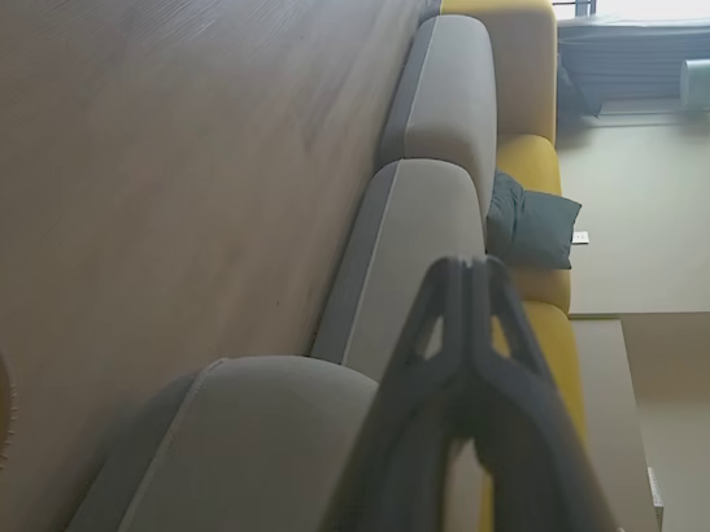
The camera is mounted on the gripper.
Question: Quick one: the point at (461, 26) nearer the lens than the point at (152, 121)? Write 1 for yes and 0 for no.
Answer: 0

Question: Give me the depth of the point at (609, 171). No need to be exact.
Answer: 3.0 metres

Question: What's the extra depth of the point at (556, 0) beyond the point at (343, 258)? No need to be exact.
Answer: 1.9 metres

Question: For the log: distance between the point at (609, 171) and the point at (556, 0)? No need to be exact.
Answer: 1.2 metres

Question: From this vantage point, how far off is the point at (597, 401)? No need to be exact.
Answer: 2.0 metres

